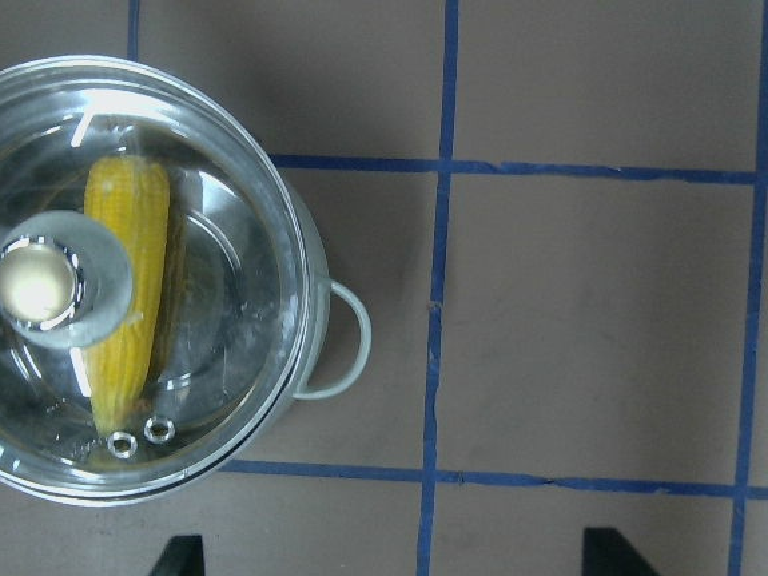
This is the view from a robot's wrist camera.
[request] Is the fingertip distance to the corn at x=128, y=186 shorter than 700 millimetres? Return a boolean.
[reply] True
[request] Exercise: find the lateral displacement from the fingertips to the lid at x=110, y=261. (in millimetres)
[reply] Around 136 millimetres to the left.
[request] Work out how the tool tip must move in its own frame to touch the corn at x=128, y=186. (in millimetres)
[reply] You'd move 148 millimetres to the left, 119 millimetres up and 239 millimetres forward.
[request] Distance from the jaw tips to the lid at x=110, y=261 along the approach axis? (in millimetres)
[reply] Something like 173 millimetres.
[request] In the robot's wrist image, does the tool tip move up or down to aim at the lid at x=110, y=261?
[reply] That's a move up.
